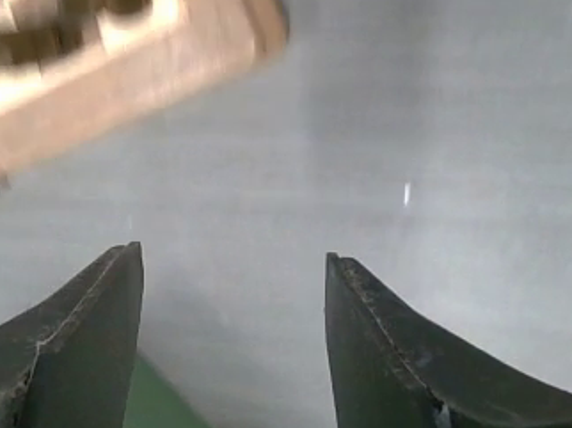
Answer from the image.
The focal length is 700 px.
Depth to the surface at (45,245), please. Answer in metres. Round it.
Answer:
0.30 m
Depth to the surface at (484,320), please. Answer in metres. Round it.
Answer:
0.25 m
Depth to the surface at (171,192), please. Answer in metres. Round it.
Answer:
0.27 m
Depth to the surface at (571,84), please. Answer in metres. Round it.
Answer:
0.21 m
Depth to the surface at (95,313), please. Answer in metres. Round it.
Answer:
0.11 m
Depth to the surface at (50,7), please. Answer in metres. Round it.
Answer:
0.23 m
